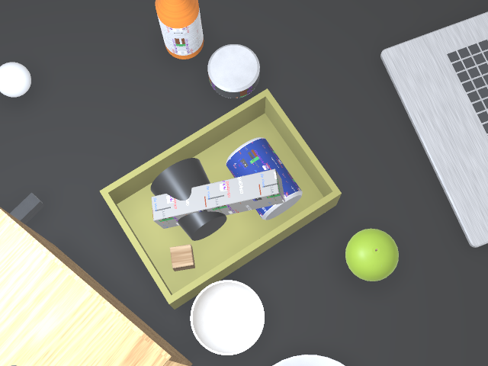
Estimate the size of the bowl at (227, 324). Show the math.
True span ≈ 10.9 cm
Edges: (227, 280), (227, 354)
Span in the image = 354 − 280 = 74 px
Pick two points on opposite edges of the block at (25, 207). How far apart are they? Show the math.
True span ≈ 3.0 cm
Edges: (20, 202), (34, 216)
Span in the image = √((34 − 20)² + (216 − 202)²) = 20 px
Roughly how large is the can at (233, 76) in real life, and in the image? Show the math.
True span ≈ 8.8 cm
Edges: (233, 44), (233, 97)
Span in the image = 97 − 44 = 53 px
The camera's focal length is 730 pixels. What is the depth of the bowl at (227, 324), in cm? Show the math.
Depth = focal length × true span / span in the image = 730 × 10.9 / 74 = 107.5 cm
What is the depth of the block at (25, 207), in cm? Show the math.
Depth = focal length × true span / span in the image = 730 × 3.0 / 20 = 109.5 cm
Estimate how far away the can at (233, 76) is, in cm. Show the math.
Depth = focal length × true span / span in the image = 730 × 8.8 / 53 = 121.2 cm
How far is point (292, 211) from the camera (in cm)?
114.8
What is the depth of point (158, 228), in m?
1.143
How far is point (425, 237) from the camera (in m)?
1.137
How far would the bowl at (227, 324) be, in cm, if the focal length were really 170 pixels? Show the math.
Depth = focal length × true span / span in the image = 170 × 10.9 / 74 = 25.0 cm
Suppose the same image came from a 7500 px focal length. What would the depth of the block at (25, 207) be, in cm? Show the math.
Depth = focal length × true span / span in the image = 7500 × 3.0 / 20 = 1125.0 cm
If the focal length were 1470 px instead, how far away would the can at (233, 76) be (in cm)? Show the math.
Depth = focal length × true span / span in the image = 1470 × 8.8 / 53 = 244.1 cm
